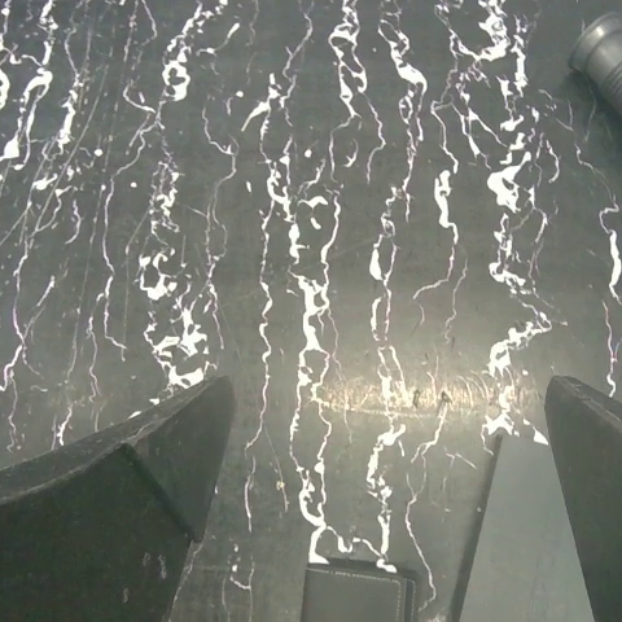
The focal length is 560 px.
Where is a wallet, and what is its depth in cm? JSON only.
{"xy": [350, 592], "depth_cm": 39.9}
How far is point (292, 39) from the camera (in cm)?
52.8
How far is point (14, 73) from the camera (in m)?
0.523
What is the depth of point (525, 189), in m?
0.483
